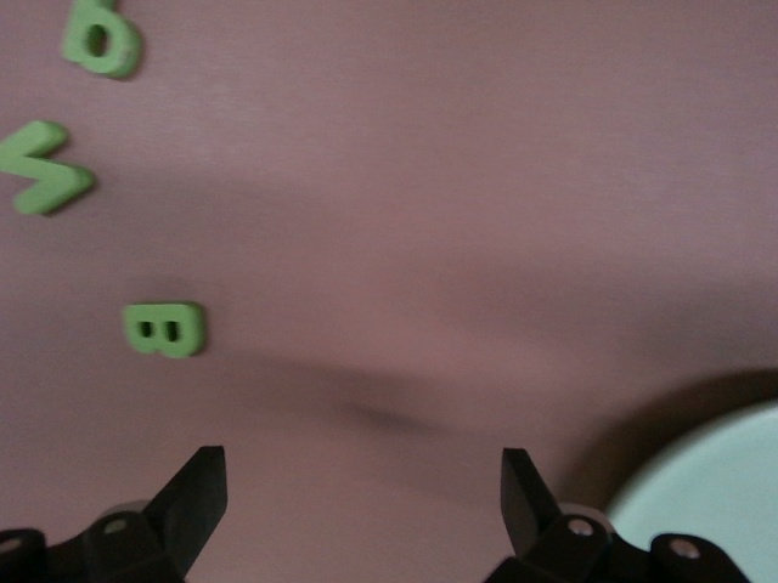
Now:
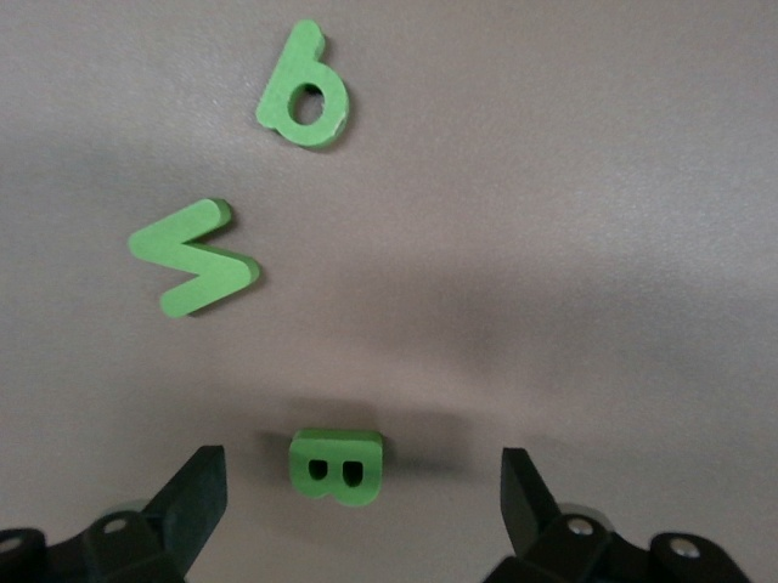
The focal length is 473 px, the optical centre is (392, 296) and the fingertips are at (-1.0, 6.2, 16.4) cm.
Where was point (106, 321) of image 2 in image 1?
out of view
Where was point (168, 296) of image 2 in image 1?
[18, 198]
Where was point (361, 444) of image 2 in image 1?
[178, 307]
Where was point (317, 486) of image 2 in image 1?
[146, 342]
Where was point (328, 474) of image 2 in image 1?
[154, 332]
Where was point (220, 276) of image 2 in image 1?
[54, 179]
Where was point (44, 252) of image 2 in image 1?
out of view
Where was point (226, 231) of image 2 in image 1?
[59, 146]
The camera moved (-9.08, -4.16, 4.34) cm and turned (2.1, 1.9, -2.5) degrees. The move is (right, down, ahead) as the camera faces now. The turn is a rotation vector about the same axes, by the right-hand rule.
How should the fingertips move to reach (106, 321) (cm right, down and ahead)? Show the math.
Same point in image 1: out of view, so can't triangulate
Depth by eye ≈ 15.9 cm
Right of the camera = (x - centre x) · depth / focal length = (106 - 392) · 15.9 / 473 = -9.6 cm
Down from the camera = (y - centre y) · depth / focal length = (321 - 296) · 15.9 / 473 = 0.8 cm
From the fingertips = (right, down, depth) - fingertips = (-9.6, 0.8, 15.9) - (-1.0, 6.2, 16.4) = (-8.6, -5.4, -0.5) cm
Between the fingers? no
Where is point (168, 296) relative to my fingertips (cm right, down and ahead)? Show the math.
Same point in image 1: (18, 198)
Lens distortion: small
Without the rotation = (18, 198) rotated by (-2.1, -1.9, 2.5) degrees = (-1, 197)
Parallax in x = -1 - 168 = -169 px
Pixels from centre = -1 - 392 = -393 px
Depth = (focal length · move right - pixels from centre · move ahead) / parallax = (473 · (-9.08) - (-393) · 4.34) / (-169) = (-4294.84 - (-1705.62)) / (-169) = -2589.22 / (-169) = 15.3 cm
Right of the camera = (x - centre x) · depth / focal length = (168 - 392) · 15.3 / 473 = -7.2 cm
Down from the camera = (y - centre y) · depth / focal length = (296 - 296) · 15.3 / 473 = 0.0 cm
From the fingertips = (right, down, depth) - fingertips = (-7.2, 0.0, 15.3) - (-1.0, 6.2, 16.4) = (-6.2, -6.2, -1.1) cm
Between the fingers? no
